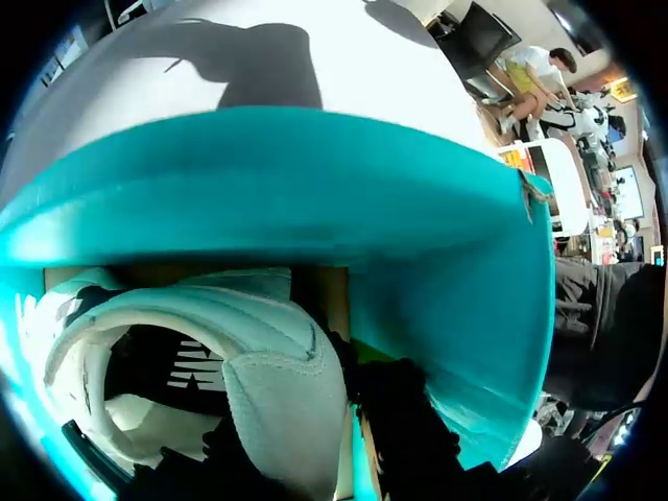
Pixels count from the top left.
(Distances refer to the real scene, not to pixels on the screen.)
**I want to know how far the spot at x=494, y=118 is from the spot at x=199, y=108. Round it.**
98 in

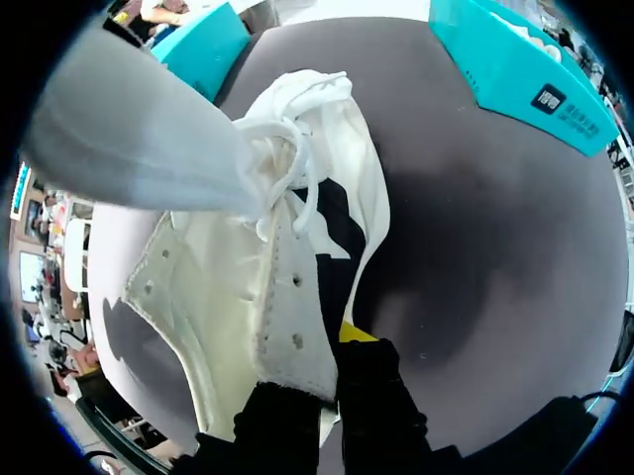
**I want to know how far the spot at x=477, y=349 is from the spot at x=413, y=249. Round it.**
5 in

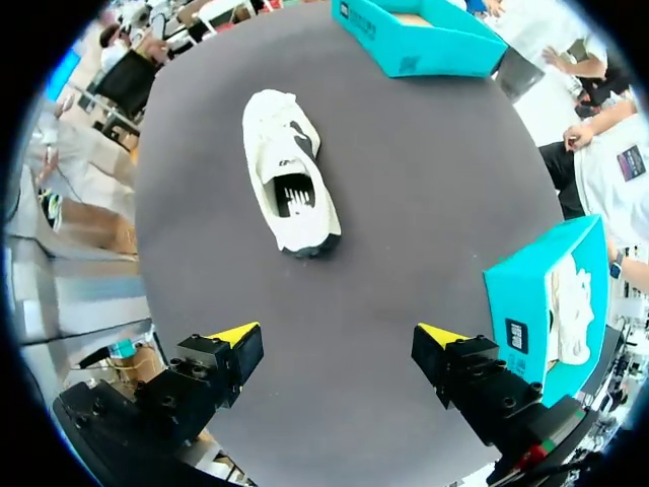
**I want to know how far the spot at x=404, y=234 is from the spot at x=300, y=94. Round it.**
13 in

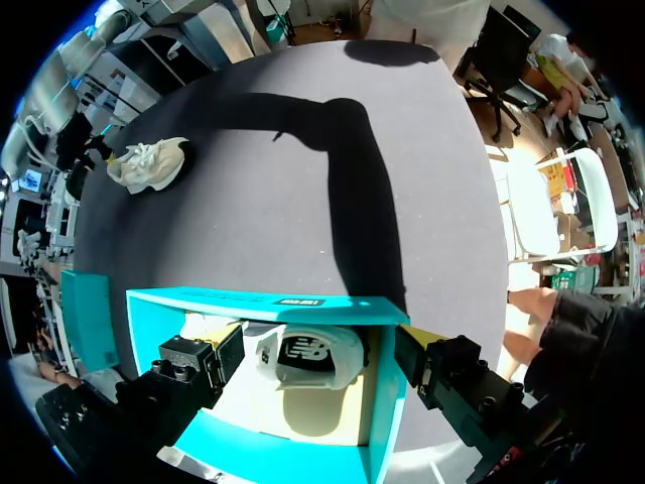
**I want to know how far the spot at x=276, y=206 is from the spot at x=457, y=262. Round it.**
12 in

